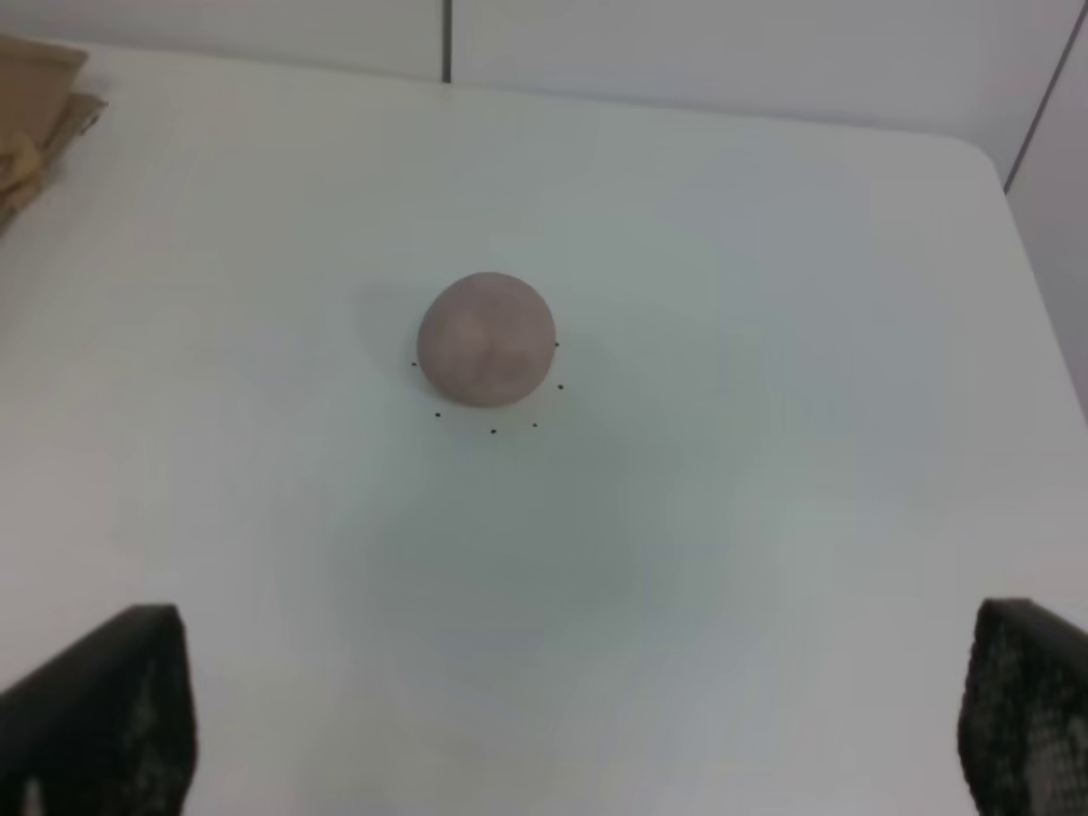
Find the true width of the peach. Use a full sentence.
Edge to edge, the peach spans 6.4 cm.

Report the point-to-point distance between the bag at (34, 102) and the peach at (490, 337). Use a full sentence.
A string stretched from the bag to the peach would measure 30.5 cm.

